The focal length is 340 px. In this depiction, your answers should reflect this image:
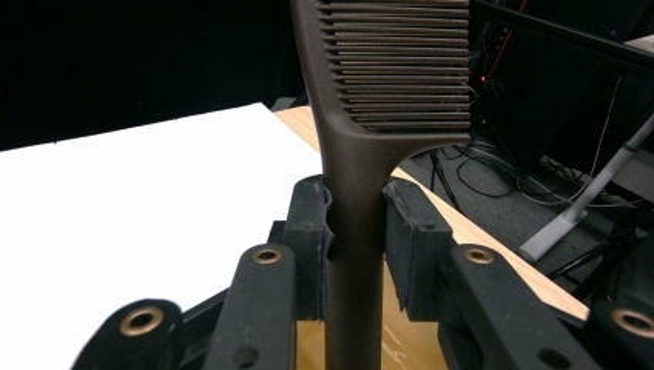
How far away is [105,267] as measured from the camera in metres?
0.251

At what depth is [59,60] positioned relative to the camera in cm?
63.7

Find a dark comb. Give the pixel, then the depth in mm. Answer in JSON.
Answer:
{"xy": [363, 154], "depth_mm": 90}

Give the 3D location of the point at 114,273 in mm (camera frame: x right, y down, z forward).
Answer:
(-158, 67, 249)

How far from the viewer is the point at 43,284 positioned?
0.772 feet

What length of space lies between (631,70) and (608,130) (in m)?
0.779

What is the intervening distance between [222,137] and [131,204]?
135mm

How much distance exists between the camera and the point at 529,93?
1450 millimetres

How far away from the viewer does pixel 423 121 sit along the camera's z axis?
91 millimetres

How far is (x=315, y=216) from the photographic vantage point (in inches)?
3.11

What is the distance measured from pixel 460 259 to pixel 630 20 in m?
1.410

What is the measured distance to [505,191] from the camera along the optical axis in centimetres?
154.3

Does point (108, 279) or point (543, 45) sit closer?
point (108, 279)

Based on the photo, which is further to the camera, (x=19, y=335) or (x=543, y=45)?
(x=543, y=45)

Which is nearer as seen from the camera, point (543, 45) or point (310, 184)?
point (310, 184)

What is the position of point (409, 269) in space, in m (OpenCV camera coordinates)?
(0.019, 0.019, 0.075)

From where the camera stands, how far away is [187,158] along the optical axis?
0.365 m

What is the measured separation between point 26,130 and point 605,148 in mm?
1858
